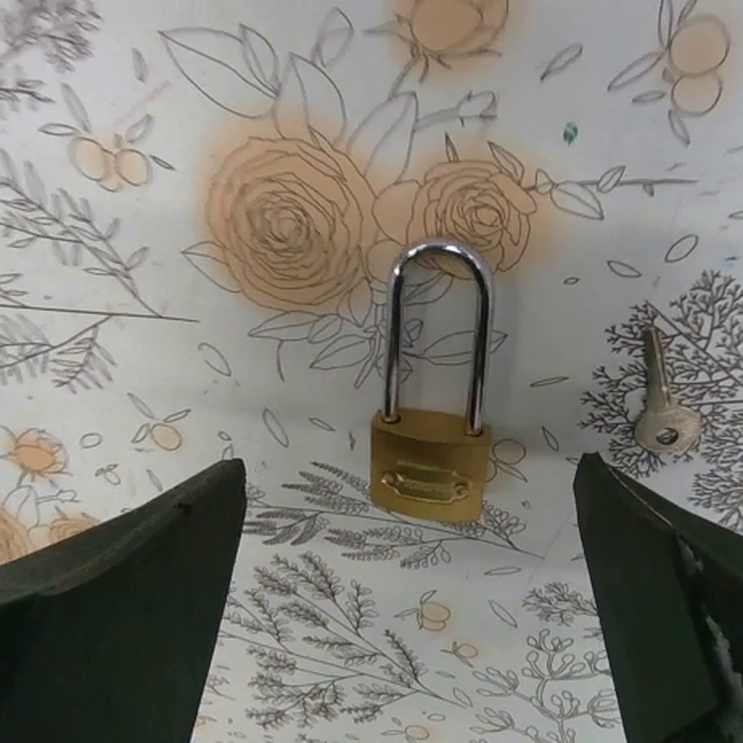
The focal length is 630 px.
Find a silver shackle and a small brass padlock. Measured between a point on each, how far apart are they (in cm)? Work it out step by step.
Silver shackle: pixel (433, 245), depth ≈ 13.9 cm
Small brass padlock: pixel (428, 454), depth ≈ 15.7 cm
Gap across the image ≈ 4.8 cm
Depth gap = 15.7 - 13.9 = 1.8 cm
Straight-line distance = √(gap across the image² + depth gap²) = √(4.8² + 1.8²) = 5.1 cm
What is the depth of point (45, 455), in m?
0.19
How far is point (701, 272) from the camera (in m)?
0.13
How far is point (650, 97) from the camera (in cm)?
11.8
